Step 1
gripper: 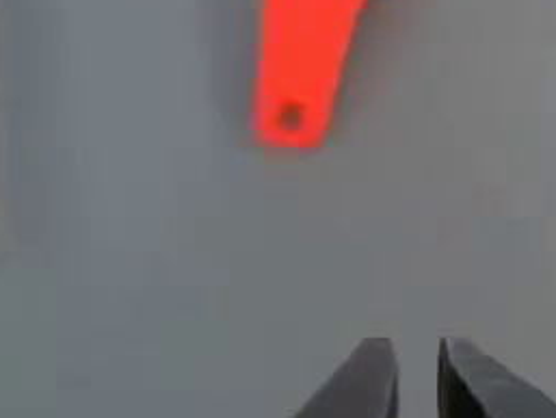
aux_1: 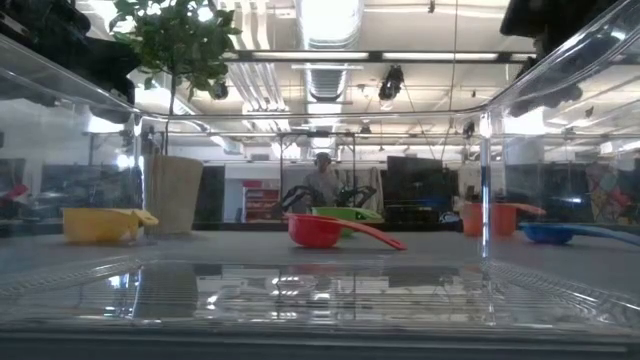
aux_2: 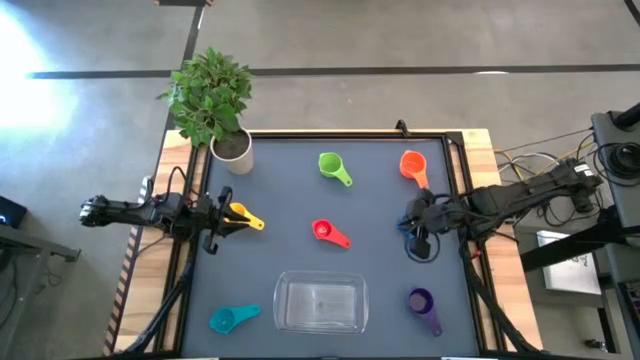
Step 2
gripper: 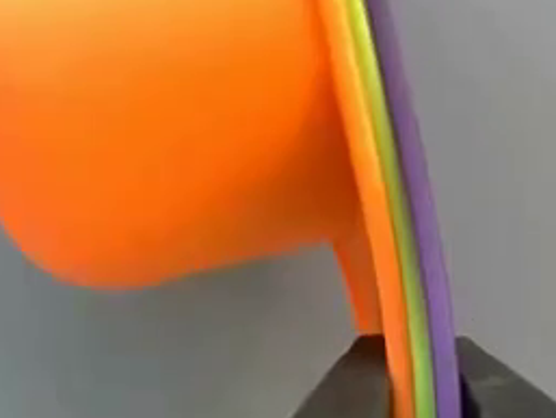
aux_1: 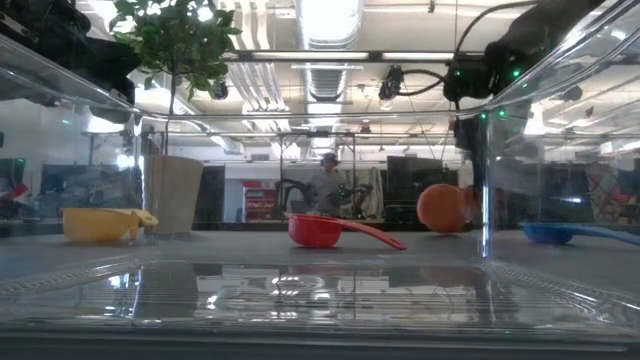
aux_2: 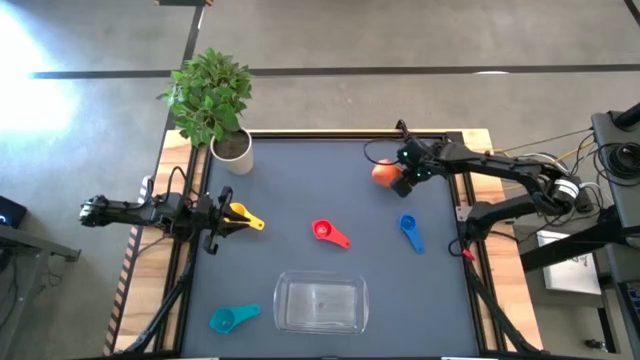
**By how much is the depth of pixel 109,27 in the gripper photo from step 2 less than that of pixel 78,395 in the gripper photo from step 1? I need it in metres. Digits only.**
0.182

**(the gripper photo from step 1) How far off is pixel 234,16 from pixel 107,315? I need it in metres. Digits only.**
0.139

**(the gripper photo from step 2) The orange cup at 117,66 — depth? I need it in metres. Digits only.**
0.091

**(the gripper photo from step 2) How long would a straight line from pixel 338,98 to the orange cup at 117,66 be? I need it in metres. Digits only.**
0.028

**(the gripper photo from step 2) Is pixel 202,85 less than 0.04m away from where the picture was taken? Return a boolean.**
False

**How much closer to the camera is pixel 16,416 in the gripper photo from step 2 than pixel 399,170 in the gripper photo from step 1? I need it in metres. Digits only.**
0.095

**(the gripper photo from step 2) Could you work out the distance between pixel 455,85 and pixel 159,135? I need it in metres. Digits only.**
0.113

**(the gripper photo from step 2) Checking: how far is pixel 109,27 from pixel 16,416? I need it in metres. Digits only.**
0.126

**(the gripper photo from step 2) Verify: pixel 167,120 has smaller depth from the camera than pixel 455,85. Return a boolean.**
True

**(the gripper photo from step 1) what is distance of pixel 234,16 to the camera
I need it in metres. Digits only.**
0.318

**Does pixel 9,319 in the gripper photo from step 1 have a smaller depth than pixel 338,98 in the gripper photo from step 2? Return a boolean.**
False

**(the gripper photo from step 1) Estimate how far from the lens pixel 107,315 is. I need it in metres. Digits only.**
0.281

